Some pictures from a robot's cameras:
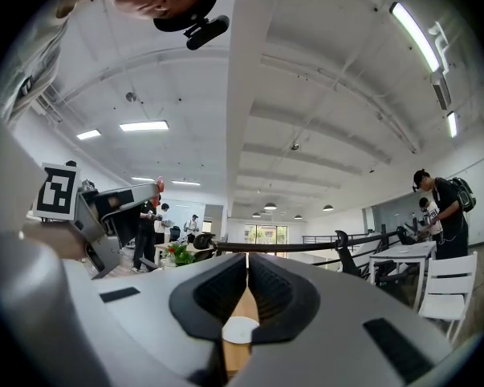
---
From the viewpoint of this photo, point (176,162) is 491 cm away.
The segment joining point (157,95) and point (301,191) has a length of 740 cm.
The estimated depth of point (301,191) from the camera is 657 cm.
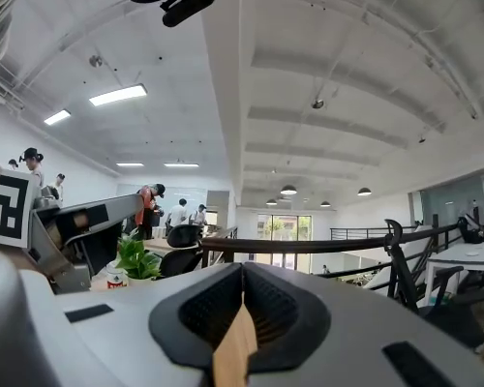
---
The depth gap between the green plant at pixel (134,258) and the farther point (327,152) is 420 cm.
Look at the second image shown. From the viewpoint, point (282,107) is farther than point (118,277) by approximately 262 cm.
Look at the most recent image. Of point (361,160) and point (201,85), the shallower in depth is point (201,85).
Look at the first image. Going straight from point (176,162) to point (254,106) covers 408 cm.
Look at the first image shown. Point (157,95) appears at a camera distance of 203 cm.
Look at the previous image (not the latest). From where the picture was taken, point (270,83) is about 179 cm away.
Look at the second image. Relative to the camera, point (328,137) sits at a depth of 394 cm.
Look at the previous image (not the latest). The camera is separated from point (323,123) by 245 cm.
